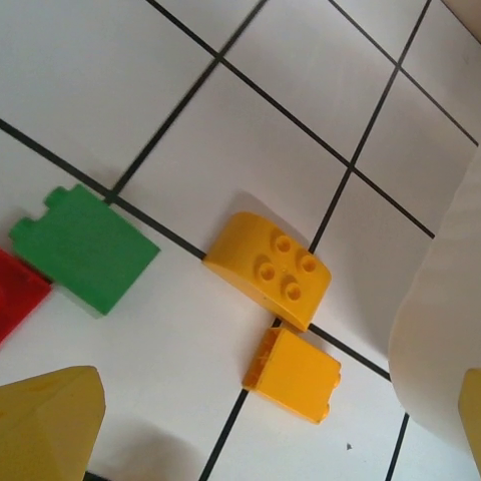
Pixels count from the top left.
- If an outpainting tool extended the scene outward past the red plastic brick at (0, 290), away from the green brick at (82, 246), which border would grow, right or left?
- left
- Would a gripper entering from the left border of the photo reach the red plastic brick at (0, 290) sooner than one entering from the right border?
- yes
